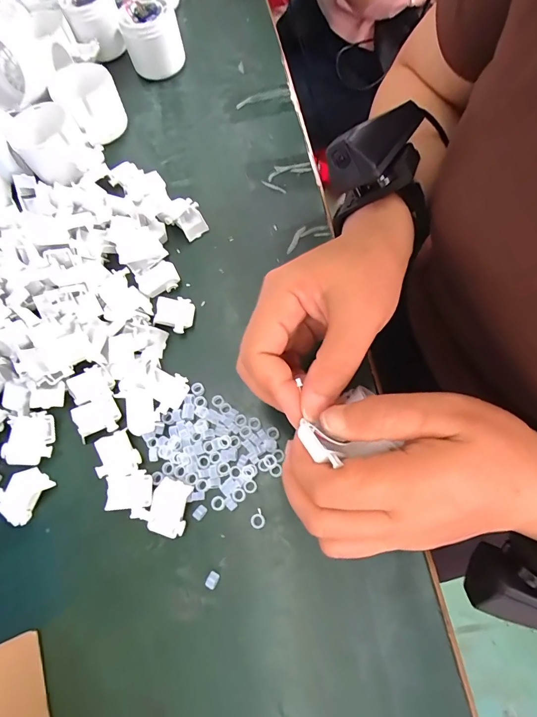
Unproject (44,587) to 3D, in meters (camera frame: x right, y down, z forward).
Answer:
(-0.145, 0.148, 0.242)

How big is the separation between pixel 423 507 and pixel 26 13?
1.954 feet

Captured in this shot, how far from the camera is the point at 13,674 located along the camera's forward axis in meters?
0.21

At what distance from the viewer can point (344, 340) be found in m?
0.19

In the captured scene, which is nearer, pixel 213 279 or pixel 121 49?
pixel 213 279

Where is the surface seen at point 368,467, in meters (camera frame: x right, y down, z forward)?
(0.046, 0.050, 0.173)

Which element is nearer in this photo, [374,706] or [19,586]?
[374,706]

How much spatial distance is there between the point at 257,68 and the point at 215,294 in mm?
291

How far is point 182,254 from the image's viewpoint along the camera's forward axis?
1.079ft

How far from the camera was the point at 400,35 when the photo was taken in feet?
2.00

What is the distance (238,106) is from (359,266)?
0.971ft

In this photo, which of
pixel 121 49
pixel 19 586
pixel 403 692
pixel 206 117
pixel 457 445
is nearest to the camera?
pixel 457 445

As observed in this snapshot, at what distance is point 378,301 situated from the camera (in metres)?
0.20

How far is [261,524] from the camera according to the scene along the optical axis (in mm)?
242

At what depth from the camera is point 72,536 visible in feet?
0.82

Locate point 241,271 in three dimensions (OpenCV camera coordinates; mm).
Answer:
(-23, -74, 319)

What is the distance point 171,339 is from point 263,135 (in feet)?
0.77

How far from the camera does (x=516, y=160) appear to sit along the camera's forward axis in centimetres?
18.3

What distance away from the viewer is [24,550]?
0.25 metres

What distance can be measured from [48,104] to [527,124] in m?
0.38

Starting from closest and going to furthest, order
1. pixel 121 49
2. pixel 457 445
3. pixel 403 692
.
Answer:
pixel 457 445
pixel 403 692
pixel 121 49

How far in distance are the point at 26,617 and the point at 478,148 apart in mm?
384

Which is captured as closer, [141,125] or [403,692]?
[403,692]
